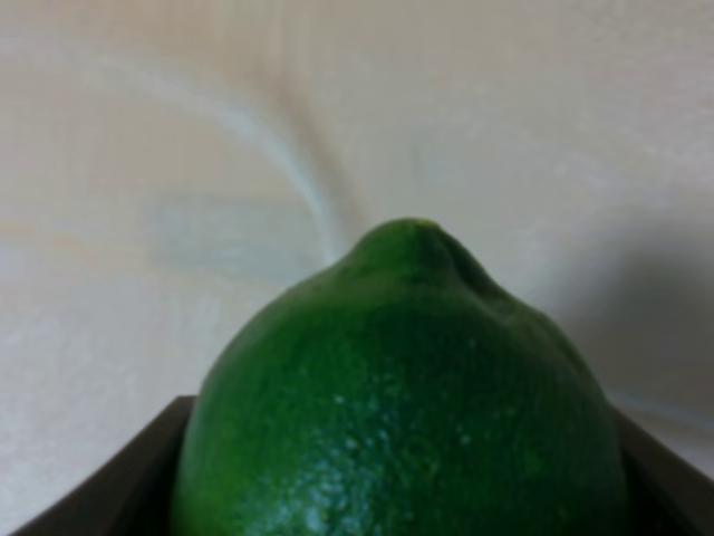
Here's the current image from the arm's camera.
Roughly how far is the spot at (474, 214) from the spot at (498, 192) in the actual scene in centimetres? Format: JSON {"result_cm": 1.1}
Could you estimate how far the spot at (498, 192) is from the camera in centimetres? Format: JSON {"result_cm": 22.6}
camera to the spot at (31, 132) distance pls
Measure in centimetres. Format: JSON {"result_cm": 24.9}
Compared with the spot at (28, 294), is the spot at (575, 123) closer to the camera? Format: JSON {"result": true}
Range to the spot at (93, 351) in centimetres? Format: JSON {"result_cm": 27.5}
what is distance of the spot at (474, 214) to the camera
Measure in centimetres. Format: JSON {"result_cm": 23.0}
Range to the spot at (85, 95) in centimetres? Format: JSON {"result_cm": 24.1}
